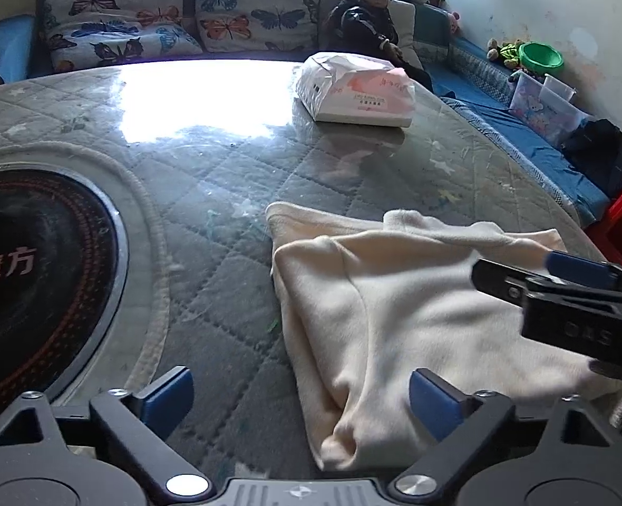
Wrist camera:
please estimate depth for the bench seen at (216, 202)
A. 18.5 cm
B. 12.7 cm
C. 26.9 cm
C
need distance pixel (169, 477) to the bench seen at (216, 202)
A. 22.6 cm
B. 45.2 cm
A
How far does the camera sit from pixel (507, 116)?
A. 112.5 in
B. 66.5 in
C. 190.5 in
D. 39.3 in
B
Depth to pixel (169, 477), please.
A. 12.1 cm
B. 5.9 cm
B
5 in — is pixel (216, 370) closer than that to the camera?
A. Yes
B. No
B
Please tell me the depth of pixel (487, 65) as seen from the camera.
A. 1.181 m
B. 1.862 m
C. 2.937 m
B
